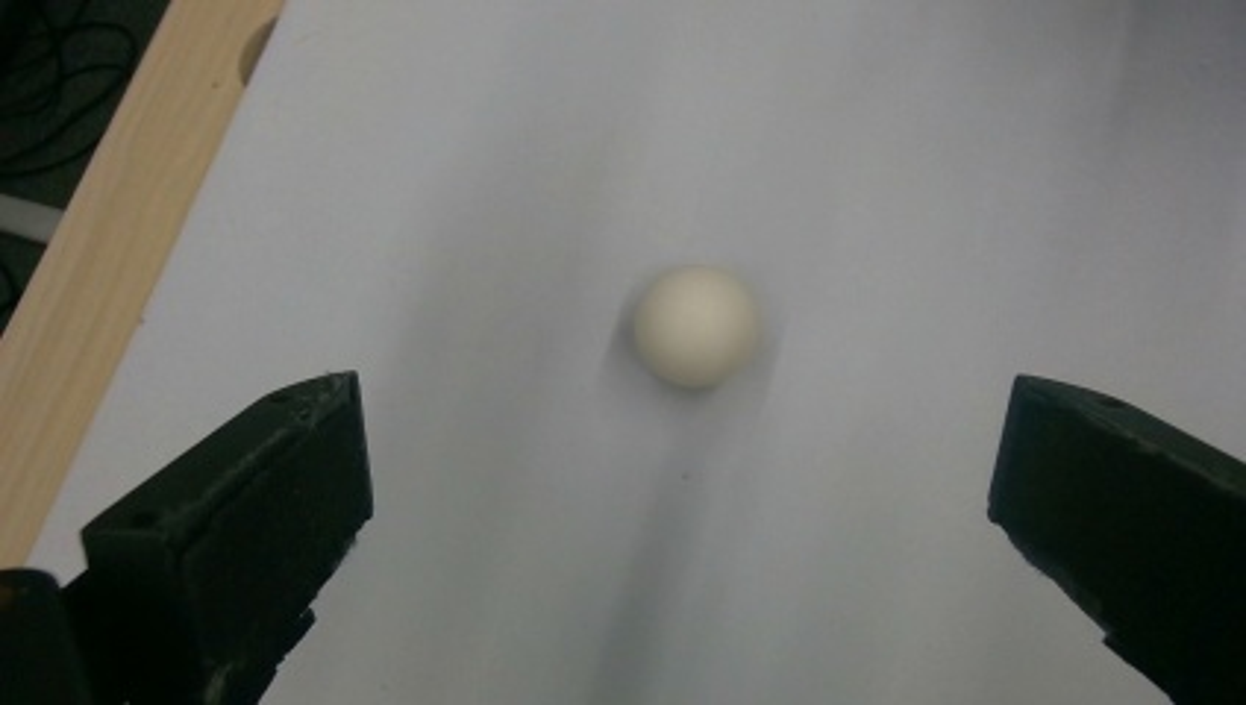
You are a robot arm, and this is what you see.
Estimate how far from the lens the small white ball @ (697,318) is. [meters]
Looks like 0.198 meters.
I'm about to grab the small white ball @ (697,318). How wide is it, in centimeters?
That'd be about 4.0 centimeters.
